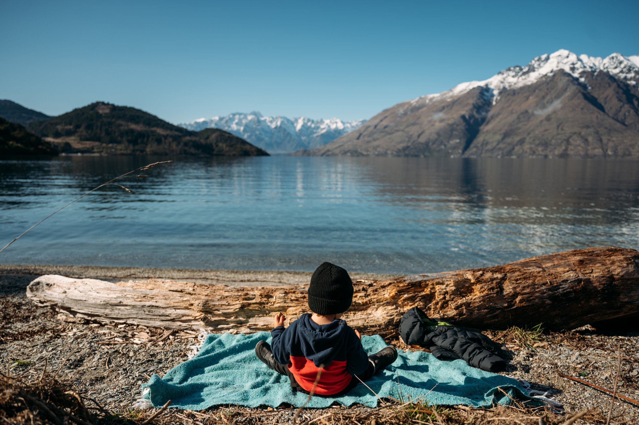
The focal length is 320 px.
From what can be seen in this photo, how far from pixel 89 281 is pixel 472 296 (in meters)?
8.24

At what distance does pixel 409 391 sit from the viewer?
14.1 ft

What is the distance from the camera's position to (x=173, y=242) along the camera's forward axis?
685 inches

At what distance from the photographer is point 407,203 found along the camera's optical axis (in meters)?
31.9

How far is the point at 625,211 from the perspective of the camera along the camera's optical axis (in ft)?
89.9

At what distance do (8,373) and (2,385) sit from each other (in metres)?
3.01

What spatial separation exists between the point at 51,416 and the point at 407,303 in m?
5.45

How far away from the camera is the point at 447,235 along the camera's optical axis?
18969 millimetres

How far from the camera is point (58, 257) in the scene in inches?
586

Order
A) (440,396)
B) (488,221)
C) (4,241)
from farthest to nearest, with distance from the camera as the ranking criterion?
1. (488,221)
2. (4,241)
3. (440,396)

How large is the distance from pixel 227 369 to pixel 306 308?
1.83 metres

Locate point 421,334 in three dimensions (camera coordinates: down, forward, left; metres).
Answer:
(2.25, 5.82, -1.88)

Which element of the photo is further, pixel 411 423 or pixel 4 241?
pixel 4 241

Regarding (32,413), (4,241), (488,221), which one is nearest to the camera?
(32,413)

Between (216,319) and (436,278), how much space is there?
4.60m

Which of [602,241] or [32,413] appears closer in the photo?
[32,413]

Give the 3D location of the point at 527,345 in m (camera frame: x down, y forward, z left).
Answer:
(2.51, 5.96, -3.93)

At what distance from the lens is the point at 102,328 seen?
671cm

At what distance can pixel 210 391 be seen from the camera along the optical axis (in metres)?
4.49

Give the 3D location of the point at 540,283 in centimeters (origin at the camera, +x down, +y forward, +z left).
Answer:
(141, 628, -440)

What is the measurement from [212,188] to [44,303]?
38.8m

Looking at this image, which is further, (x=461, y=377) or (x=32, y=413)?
(x=461, y=377)

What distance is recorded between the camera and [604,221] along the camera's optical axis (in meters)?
23.2
